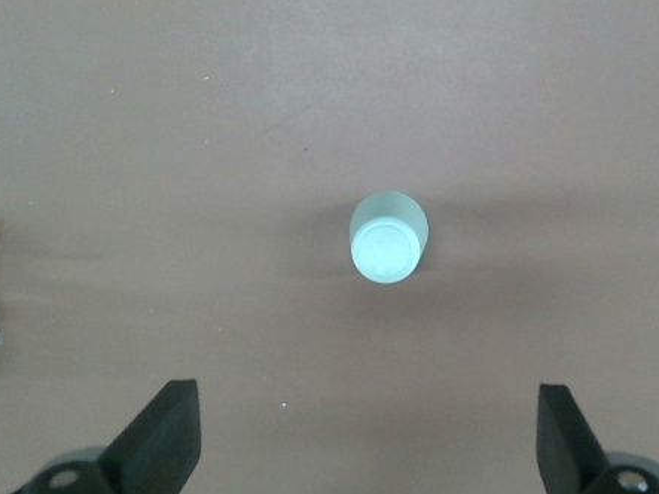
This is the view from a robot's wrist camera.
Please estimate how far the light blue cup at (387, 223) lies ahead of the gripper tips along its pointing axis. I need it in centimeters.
Looks like 30.3 cm.
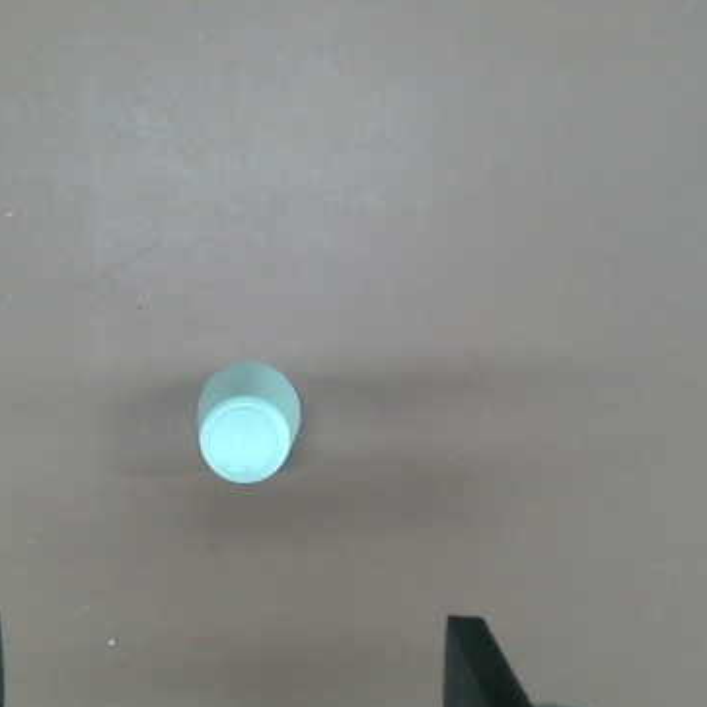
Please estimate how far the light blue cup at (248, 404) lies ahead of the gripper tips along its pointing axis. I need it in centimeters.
Looks like 30.3 cm.
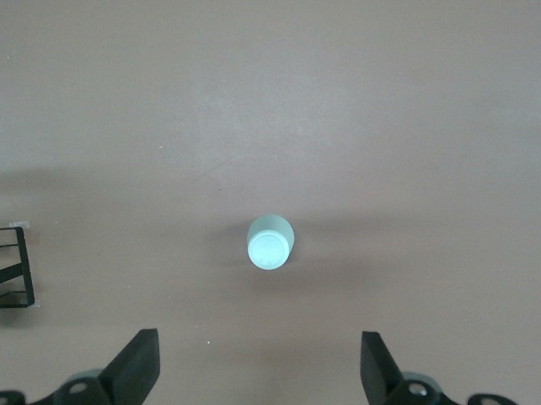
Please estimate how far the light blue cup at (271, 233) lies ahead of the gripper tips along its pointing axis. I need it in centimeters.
Looks like 30.3 cm.
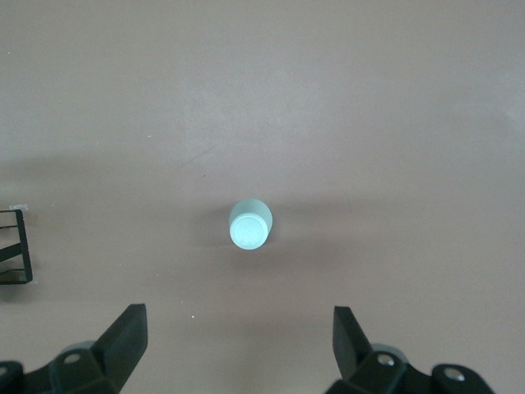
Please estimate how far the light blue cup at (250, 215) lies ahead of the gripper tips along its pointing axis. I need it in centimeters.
Looks like 30.4 cm.
